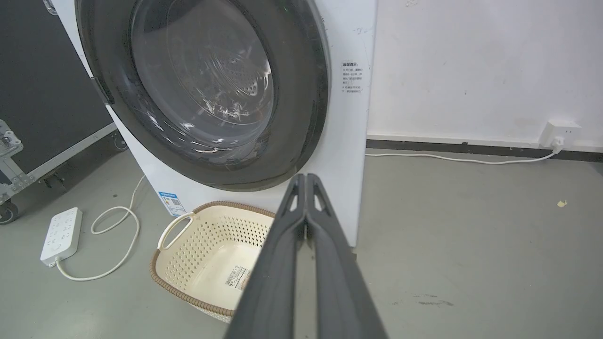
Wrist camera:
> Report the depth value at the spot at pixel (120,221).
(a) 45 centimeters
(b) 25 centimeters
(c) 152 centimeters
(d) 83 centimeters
(d)
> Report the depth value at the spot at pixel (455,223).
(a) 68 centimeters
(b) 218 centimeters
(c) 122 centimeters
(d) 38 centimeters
(a)
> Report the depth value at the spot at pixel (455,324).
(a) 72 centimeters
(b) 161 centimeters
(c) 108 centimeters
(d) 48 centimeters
(d)
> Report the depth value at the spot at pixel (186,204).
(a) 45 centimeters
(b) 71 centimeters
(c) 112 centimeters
(b)
